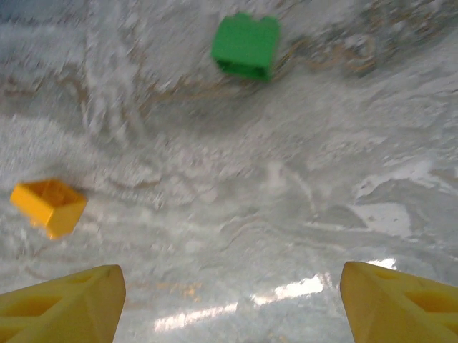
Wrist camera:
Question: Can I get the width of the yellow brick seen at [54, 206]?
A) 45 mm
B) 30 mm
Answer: A)

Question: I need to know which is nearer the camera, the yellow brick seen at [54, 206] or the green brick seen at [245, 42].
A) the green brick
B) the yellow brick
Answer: A)

